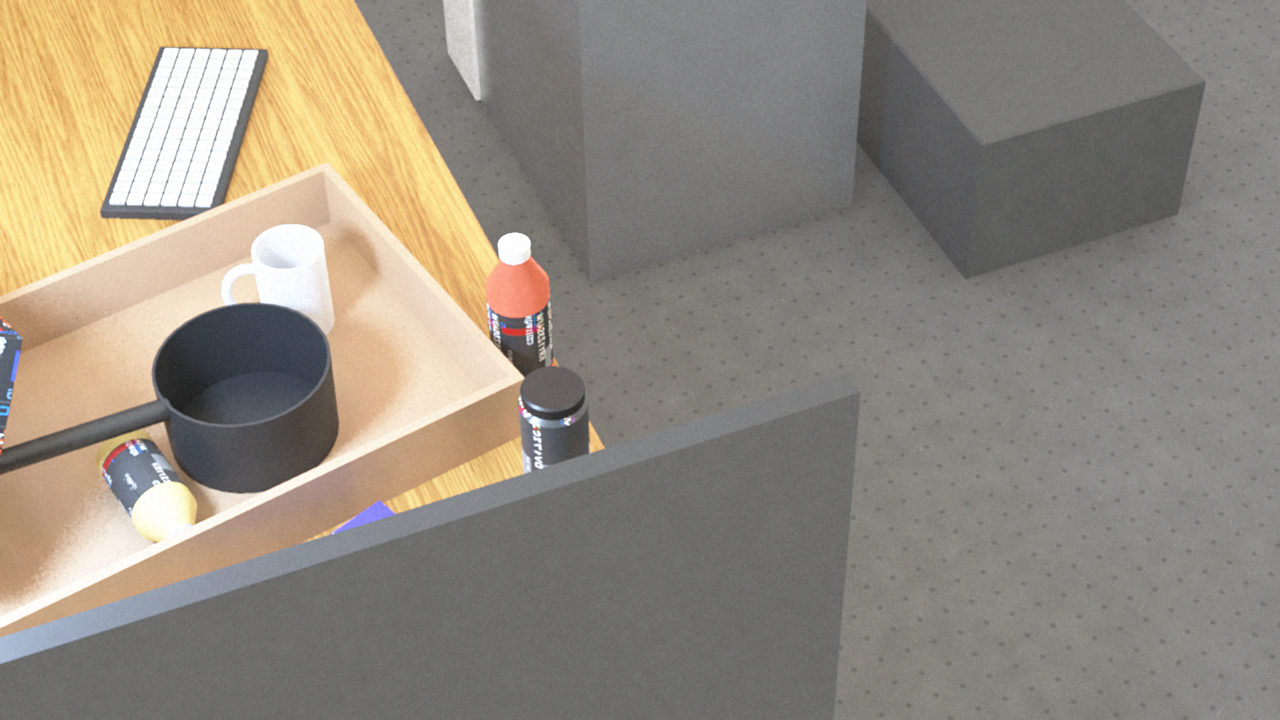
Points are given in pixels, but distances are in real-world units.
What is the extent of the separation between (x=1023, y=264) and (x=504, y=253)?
1507mm

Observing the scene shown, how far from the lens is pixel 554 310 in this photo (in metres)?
3.305

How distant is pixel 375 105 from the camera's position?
2489 millimetres

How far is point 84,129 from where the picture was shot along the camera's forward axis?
2464 mm

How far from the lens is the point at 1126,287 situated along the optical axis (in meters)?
3.325

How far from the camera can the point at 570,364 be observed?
10.563 feet

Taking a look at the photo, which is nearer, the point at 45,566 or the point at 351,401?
the point at 45,566

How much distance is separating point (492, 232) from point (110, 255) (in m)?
1.284

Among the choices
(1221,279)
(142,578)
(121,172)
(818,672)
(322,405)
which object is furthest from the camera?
(1221,279)

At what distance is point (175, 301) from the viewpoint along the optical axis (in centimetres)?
224.9

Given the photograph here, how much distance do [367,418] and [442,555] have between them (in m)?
0.762

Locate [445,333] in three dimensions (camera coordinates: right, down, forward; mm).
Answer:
(-196, -27, 2167)

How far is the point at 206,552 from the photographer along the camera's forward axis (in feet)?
6.379

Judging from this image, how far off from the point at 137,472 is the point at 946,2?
1.828 m

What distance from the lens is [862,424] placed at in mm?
3122

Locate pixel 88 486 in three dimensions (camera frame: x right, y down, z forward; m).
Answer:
(-0.530, 0.122, 2.063)

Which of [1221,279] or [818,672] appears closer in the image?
[818,672]

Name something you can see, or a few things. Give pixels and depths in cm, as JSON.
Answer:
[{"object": "pot", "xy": [226, 387], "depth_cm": 215.1}, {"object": "bottle", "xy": [519, 307], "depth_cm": 207.3}]
